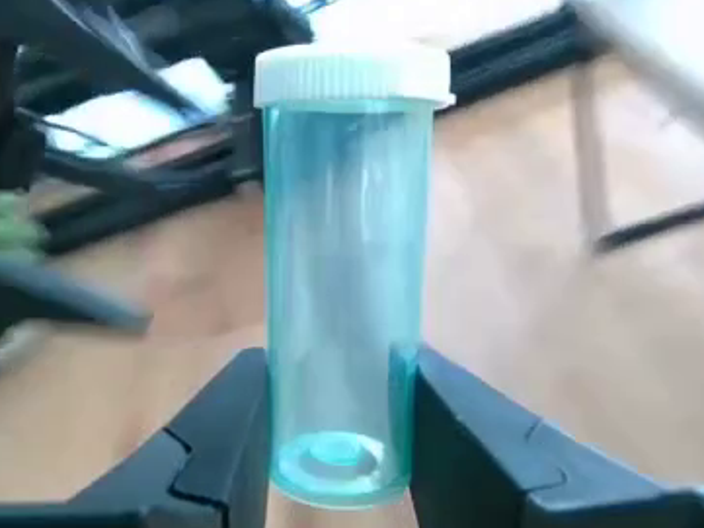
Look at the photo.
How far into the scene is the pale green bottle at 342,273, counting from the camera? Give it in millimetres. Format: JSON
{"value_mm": 90}
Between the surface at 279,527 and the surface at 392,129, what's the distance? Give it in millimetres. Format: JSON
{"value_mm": 269}
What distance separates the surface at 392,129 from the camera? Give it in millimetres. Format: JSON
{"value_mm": 87}
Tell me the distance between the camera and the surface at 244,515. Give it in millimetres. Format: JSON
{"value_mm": 69}
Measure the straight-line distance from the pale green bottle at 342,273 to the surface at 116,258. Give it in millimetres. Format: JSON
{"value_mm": 504}
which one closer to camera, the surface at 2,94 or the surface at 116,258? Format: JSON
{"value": "surface at 2,94"}
